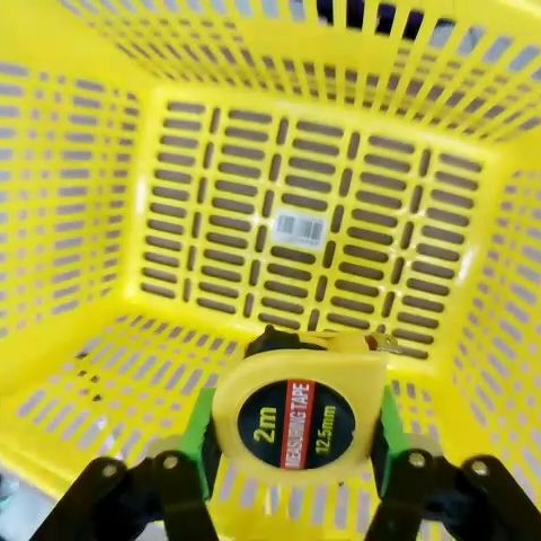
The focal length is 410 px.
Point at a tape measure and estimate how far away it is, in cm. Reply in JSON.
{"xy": [292, 419], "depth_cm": 11.6}
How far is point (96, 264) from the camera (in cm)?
29.1
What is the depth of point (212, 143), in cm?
30.2
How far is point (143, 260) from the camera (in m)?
0.330
